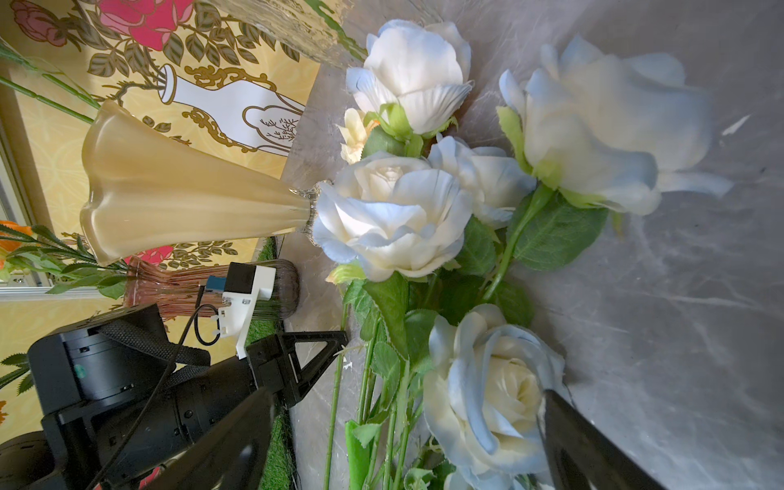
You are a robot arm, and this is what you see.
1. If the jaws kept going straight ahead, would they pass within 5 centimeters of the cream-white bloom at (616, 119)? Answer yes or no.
No
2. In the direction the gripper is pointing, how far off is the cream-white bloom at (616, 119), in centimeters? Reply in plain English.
Measured along the approach axis, the fingertips are short of the cream-white bloom at (616, 119) by 5.0 centimeters.
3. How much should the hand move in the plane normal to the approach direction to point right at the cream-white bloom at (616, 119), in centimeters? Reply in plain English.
In the tool frame, pointing the fingers straight at the cream-white bloom at (616, 119) calls for a shift of 8.0 centimeters right and 8.1 centimeters up.
